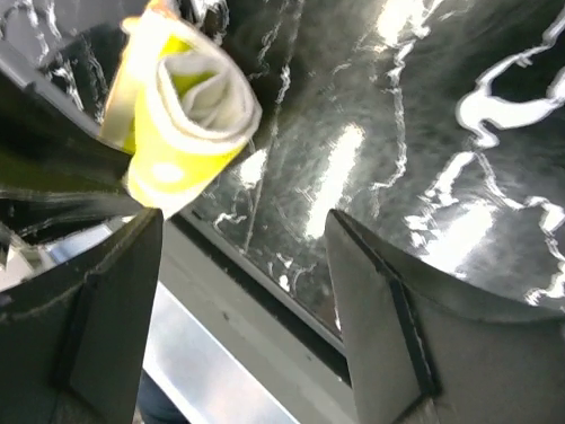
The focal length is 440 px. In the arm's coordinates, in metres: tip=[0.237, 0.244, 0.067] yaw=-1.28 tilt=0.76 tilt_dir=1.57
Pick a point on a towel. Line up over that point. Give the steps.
Towel: pixel (182, 105)
Spot straight below the gripper: (341, 137)
Offset right in the picture ≈ -0.053 m
Offset up in the picture ≈ 0.013 m
Picture right, in the arm's axes = (cos(yaw), sin(yaw)) = (cos(-1.28), sin(-1.28)) = (0.287, -0.958)
Picture up, in the arm's axes = (-sin(yaw), cos(yaw)) = (0.958, 0.287)
Move = offset right × picture right + offset up × picture up = -0.053 × (0.287, -0.958) + 0.013 × (0.958, 0.287) = (-0.003, 0.055) m
Goal = tip + move = (0.237, 0.244) + (-0.003, 0.055) = (0.234, 0.299) m
Distance to move = √((-0.003)² + 0.055²) = 0.055 m
Lined up before the move (within 0.02 m)? 0.055 ≥ 0.02, so no
